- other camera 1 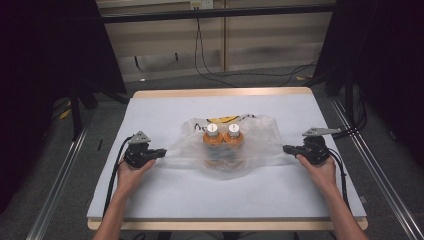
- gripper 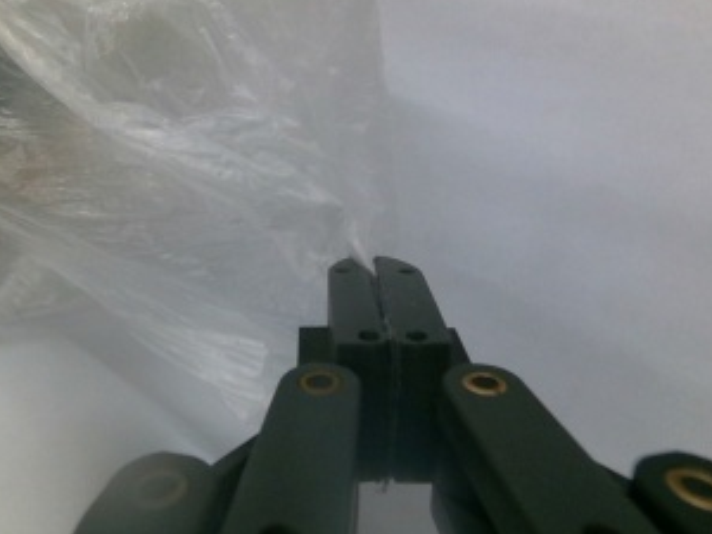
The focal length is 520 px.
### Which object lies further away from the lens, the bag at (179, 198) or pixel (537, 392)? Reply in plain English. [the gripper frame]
The bag at (179, 198) lies farther out.

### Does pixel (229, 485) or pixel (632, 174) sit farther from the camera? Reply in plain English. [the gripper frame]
The more distant is pixel (632, 174).

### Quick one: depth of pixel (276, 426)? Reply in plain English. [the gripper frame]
It's 6.2 cm away.

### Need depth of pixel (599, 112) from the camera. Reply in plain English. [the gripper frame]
Approximately 18.5 cm.

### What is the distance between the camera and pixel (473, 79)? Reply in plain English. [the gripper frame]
The depth is 20.4 cm.

